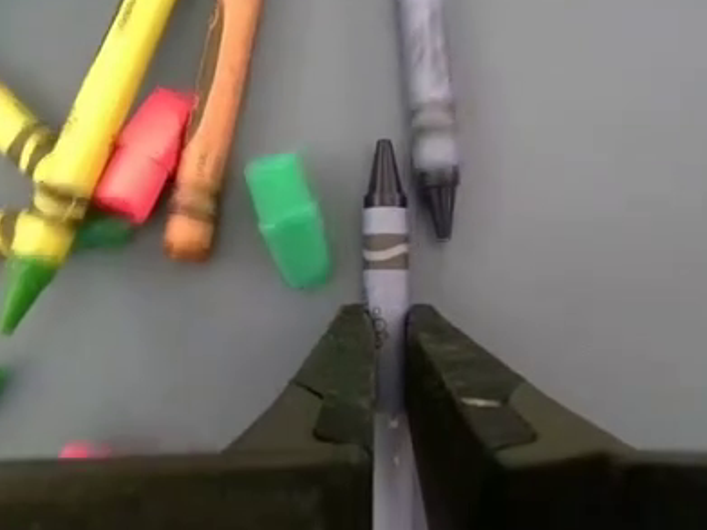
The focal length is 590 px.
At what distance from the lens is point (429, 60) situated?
109mm

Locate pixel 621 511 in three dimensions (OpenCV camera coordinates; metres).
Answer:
(0.018, 0.016, 0.040)

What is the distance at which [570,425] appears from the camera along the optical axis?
6.6cm

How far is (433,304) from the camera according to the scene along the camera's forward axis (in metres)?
0.112

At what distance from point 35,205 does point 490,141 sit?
3.20 inches

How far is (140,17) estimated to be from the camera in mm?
99

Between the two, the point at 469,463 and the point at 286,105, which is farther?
the point at 286,105

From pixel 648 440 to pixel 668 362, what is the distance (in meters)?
0.015

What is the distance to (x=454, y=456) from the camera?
75mm

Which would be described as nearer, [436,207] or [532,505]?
[532,505]

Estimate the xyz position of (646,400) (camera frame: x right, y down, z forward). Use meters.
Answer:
(0.055, 0.026, 0.114)

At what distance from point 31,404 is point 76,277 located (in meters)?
0.025

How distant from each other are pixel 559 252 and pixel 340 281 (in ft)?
0.137

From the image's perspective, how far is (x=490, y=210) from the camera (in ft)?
0.369

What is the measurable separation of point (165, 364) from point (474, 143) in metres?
0.071

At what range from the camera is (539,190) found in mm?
113

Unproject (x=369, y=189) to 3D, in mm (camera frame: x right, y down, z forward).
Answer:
(3, -14, 107)

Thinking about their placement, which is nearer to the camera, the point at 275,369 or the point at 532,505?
the point at 532,505

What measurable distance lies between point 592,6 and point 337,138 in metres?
0.056

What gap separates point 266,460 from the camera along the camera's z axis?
0.125 ft

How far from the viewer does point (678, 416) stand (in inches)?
4.51
